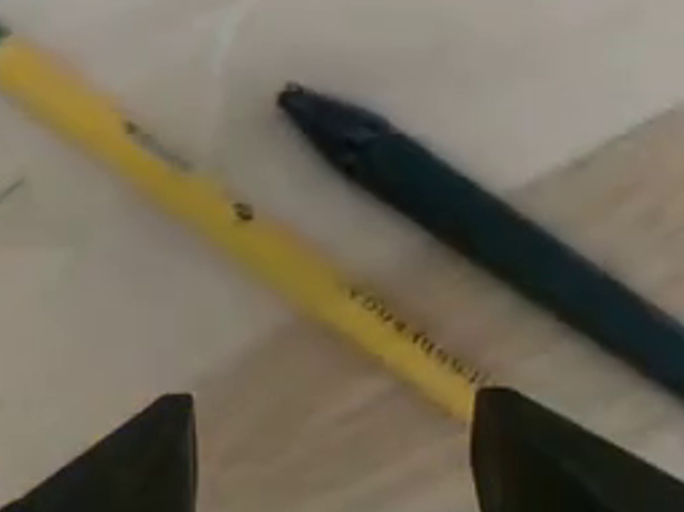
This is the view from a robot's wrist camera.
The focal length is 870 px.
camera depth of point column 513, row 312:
13.8 centimetres
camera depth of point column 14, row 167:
12.0 centimetres
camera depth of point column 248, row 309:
13.0 centimetres
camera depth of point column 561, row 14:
13.1 centimetres
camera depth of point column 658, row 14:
13.4 centimetres
